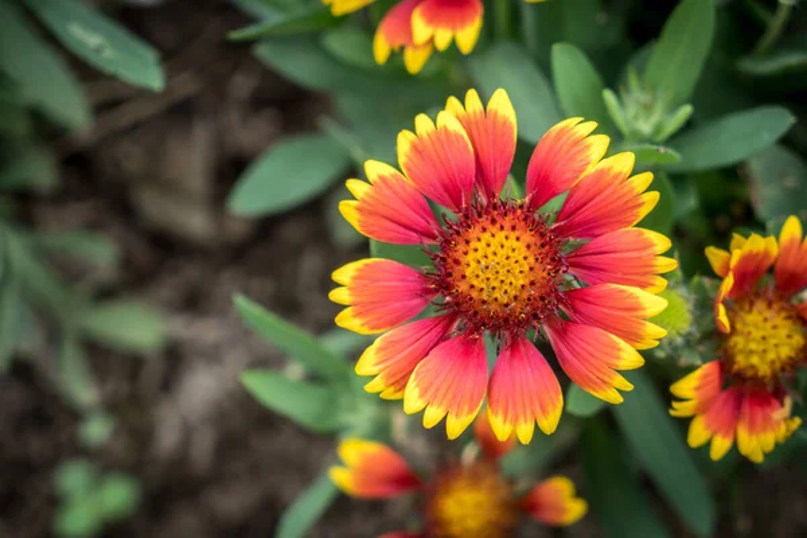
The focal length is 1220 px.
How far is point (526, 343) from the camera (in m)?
0.224
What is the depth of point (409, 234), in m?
0.227
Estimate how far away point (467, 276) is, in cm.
22.7
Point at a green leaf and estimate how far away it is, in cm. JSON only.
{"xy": [731, 139], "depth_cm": 24.5}
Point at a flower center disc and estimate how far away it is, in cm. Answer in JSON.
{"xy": [499, 268], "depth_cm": 22.6}
